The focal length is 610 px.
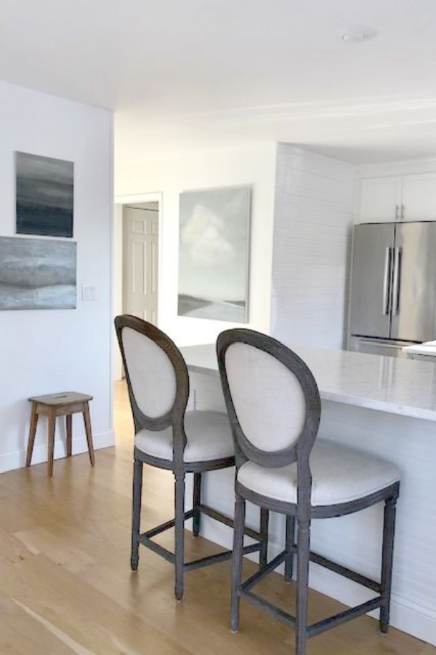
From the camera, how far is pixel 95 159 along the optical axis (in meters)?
4.27

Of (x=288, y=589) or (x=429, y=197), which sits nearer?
(x=288, y=589)

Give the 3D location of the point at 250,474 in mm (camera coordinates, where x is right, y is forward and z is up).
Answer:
(111, 2086, -507)

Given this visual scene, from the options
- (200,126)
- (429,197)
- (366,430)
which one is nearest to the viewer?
(366,430)

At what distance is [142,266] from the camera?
7.36 metres

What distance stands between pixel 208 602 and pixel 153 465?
589mm

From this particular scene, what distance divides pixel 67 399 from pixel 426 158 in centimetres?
381

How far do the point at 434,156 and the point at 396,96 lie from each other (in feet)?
6.10

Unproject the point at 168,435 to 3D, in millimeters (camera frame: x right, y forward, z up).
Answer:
(-207, 2514, -448)

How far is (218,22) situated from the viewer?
2.70 meters

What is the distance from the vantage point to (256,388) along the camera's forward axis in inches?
77.9

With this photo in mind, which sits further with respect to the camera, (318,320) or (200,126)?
(318,320)

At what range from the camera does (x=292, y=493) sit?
76.9 inches

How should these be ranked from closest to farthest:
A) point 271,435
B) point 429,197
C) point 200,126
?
1. point 271,435
2. point 200,126
3. point 429,197

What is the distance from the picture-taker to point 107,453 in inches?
171

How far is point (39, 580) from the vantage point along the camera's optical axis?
259 cm

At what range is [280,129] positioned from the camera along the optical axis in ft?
15.1

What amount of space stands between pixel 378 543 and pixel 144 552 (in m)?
1.12

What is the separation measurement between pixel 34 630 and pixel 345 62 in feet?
9.76

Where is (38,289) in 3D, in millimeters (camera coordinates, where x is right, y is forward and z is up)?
(-1190, 4004, 252)

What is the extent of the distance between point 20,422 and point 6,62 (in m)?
2.20

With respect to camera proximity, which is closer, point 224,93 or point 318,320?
point 224,93

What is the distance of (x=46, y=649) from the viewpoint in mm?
2123
